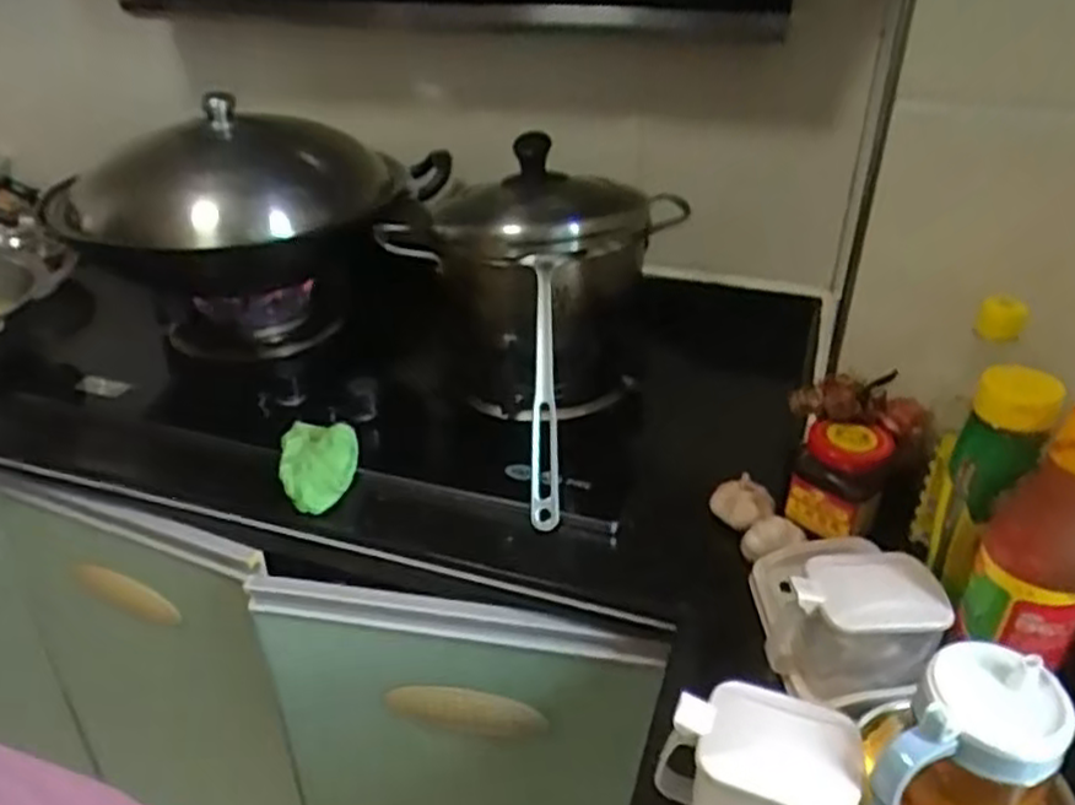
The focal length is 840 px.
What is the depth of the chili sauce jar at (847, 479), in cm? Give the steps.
Edge pixels: (857, 423), (819, 537)
Actual span ≈ 10.7 cm
Span in the image = √((857 - 819)² + (537 - 423)²) = 120 px
Distance from the camera = focal length · actual span / span in the image = 840 · 10.7 / 120 = 74.9 cm
